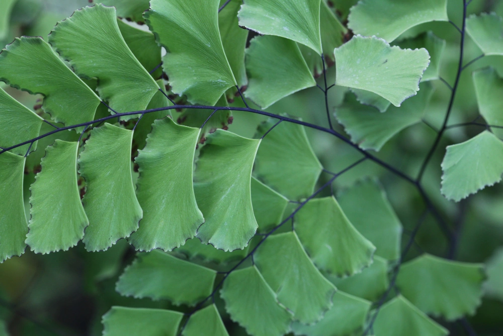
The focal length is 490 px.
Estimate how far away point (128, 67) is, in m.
0.076
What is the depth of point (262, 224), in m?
0.092
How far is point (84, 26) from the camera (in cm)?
7.4
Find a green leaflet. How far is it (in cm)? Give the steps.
Pixel: (167, 188)
Edges: (163, 249), (171, 119)
Span in pixels = √((171 − 163)² + (249 − 119)²) = 130 px
Actual span ≈ 2.0 cm
Distance from the camera = focal length × actual span ÷ span in pixels = 490 × 2.0 ÷ 130 = 7.5 cm
